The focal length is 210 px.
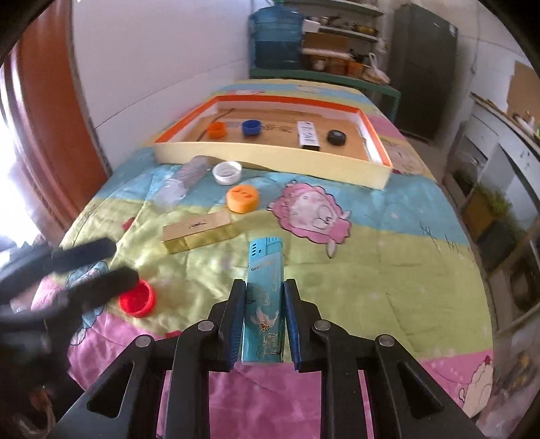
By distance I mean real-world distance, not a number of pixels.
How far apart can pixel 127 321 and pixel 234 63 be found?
0.91 metres

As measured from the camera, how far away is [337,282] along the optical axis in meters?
0.14

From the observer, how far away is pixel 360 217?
191mm

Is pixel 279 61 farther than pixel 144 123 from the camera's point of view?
Yes

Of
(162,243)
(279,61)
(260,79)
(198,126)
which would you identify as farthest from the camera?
(279,61)

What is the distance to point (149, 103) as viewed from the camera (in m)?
0.31

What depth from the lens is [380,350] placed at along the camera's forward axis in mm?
58

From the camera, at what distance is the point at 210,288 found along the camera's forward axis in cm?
14.2

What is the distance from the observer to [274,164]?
0.754 ft

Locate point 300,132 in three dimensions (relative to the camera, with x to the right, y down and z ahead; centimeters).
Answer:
(4.4, -12.4, 28.0)

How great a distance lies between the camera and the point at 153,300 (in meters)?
0.13

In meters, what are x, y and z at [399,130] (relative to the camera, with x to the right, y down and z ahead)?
(1.337, -0.933, 1.724)

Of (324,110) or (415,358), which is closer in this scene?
(415,358)

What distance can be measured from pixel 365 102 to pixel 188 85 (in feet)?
1.68

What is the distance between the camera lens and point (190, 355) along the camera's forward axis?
0.188ft

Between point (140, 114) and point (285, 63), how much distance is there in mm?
895

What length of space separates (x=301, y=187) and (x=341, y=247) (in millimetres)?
80
